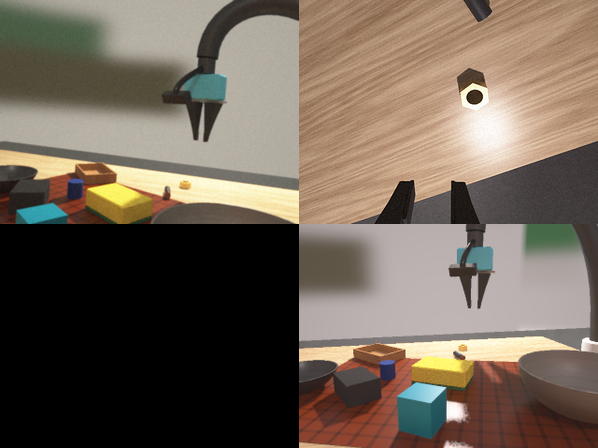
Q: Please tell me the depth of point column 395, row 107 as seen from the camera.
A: 24.1 centimeters.
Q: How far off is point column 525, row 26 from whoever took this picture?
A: 19.9 centimeters.
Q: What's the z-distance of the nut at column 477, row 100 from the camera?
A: 22.8 centimeters.
